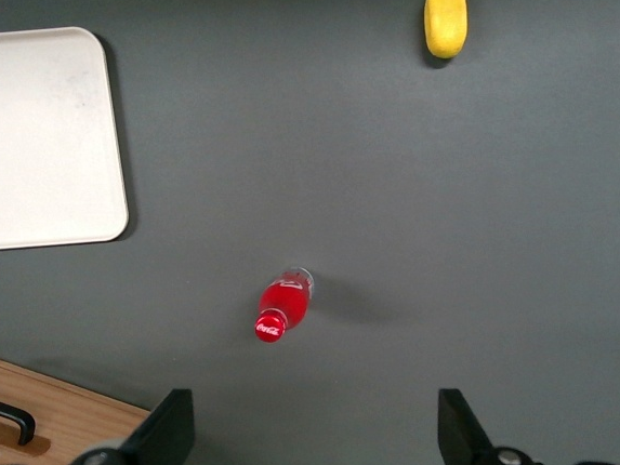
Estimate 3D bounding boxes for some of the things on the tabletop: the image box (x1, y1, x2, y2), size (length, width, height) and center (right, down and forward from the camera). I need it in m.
1. red coca-cola bottle: [254, 267, 314, 343]; [0.047, 0.044, 0.184]; [-0.023, 0.073, 0.482] m

